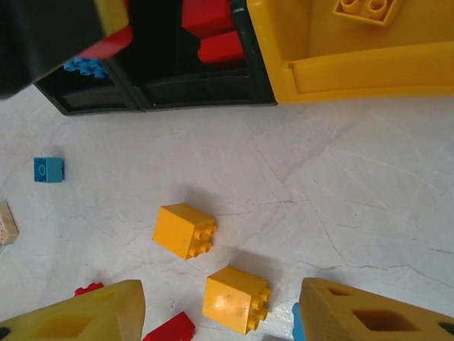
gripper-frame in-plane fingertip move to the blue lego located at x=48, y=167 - Left: 20.6 centimetres, down: 6.9 centimetres.
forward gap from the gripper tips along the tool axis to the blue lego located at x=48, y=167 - 26.1 centimetres.
